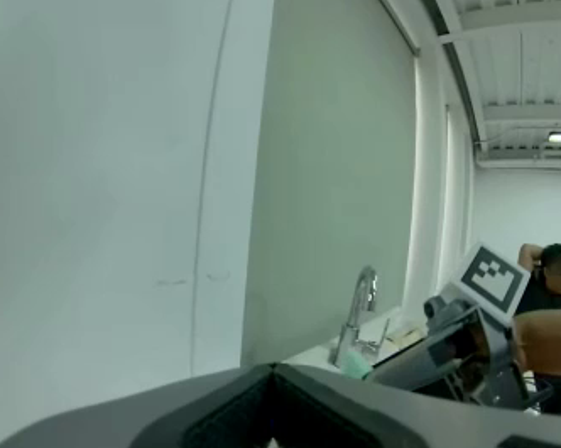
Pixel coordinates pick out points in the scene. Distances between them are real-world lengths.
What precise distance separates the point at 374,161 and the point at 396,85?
0.628 m

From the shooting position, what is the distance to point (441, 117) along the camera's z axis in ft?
5.222

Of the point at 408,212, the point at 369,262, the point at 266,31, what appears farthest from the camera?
the point at 408,212

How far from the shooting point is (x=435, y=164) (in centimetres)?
159.6

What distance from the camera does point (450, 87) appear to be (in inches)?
83.21

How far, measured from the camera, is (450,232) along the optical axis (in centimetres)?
231.4

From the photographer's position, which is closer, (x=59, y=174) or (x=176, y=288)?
(x=59, y=174)

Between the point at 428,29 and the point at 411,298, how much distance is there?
193.9 cm

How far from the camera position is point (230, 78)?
1.222 feet

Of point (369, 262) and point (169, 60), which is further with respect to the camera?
point (369, 262)

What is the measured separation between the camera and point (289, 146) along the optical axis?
2.519 ft

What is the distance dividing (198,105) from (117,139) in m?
0.125

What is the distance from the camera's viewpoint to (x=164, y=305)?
31.8cm

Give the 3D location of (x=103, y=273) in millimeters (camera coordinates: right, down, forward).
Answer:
(-210, 56, 263)

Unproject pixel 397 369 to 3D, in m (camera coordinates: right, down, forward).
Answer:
(0.099, 0.121, 0.184)

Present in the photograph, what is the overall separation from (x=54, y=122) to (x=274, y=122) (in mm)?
578

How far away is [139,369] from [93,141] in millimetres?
299

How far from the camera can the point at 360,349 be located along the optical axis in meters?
0.541

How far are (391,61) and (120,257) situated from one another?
5.583 ft

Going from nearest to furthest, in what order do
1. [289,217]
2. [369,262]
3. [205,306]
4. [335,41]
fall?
[205,306] → [289,217] → [335,41] → [369,262]

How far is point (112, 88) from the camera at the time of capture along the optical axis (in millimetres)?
258

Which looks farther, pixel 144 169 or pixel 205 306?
pixel 205 306

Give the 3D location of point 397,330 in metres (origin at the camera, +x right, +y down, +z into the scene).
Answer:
(0.413, 0.368, 0.802)
